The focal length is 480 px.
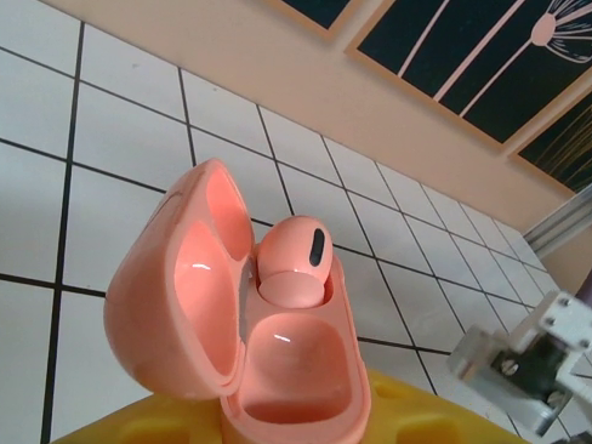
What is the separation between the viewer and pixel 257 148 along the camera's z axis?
19.07 inches

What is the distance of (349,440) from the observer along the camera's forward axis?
0.062 metres

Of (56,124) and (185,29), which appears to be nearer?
(56,124)

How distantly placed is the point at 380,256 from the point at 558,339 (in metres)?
0.312

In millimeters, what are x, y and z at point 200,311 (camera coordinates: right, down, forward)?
(-14, 13, 69)

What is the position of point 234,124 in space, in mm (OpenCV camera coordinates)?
(-63, -99, 486)

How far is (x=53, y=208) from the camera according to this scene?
0.911 ft

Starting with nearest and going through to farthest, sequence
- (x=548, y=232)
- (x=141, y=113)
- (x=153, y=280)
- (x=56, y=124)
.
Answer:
(x=153, y=280), (x=56, y=124), (x=141, y=113), (x=548, y=232)

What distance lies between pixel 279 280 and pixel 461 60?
1.879ft

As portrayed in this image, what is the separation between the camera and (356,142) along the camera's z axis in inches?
25.11

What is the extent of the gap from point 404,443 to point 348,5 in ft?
1.633

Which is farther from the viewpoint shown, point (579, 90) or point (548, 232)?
point (548, 232)

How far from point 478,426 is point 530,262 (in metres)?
0.838

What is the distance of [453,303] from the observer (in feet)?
1.733

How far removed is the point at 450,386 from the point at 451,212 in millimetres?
363

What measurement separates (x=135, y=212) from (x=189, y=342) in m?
0.274

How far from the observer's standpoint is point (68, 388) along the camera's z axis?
0.708ft

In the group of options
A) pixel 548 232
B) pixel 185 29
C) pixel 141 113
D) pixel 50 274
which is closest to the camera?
pixel 50 274

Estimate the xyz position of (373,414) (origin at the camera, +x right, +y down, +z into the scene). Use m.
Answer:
(0.011, 0.029, 0.072)

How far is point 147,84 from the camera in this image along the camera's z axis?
43.4 centimetres

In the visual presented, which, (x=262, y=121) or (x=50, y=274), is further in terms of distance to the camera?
(x=262, y=121)

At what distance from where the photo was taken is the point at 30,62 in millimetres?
351

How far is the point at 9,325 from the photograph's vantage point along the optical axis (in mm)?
217
